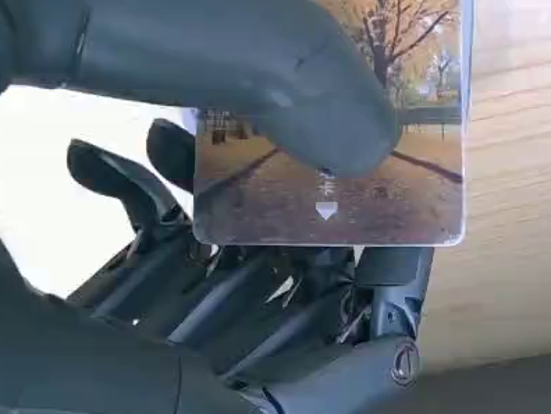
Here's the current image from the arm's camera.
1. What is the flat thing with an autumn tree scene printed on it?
A picture card
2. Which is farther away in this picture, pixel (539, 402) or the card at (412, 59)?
pixel (539, 402)
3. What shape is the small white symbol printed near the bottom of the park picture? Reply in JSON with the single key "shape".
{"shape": "downward-pointing arrow"}
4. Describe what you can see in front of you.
My dark grey robotic hand fills much of the view, with one thick digit lying across a card printed with an autumn park scene. The card shows a tree with yellow leaves and ground covered in fallen leaves. Behind it are a bright white area on the left and a pale wood-grain surface on the right.
